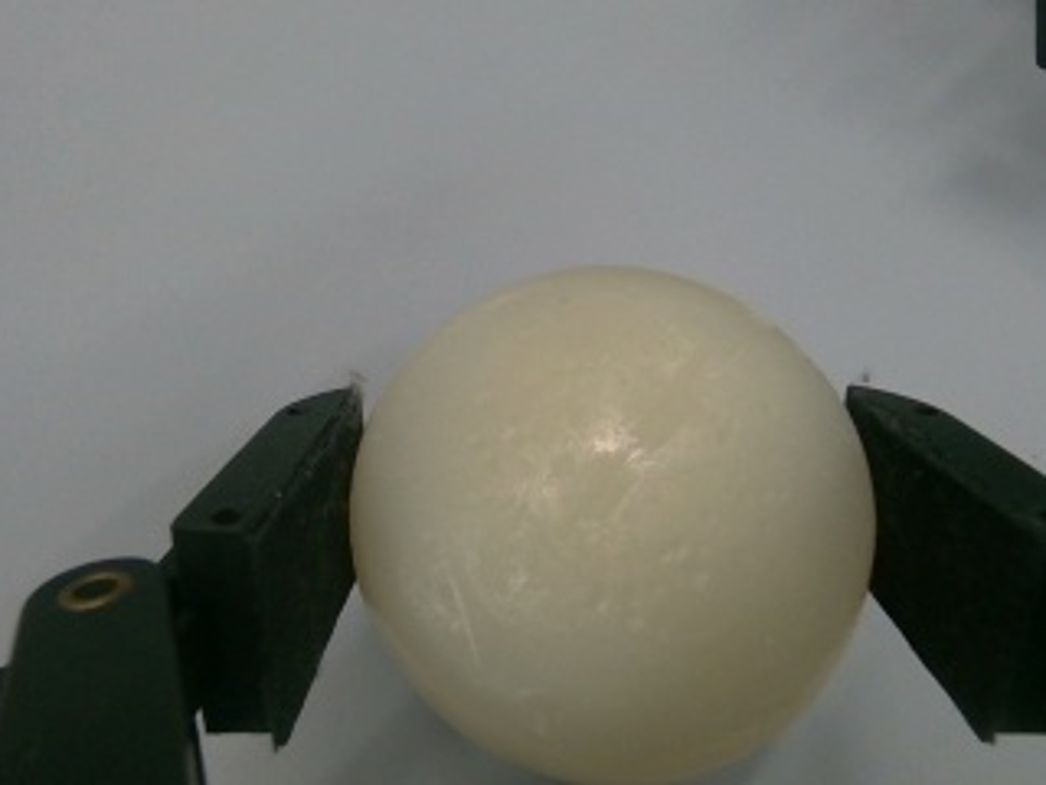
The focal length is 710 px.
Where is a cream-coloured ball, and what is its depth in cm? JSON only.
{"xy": [616, 492], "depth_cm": 7.3}
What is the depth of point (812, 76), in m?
0.20
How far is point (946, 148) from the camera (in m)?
0.19
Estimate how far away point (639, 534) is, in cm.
7.2
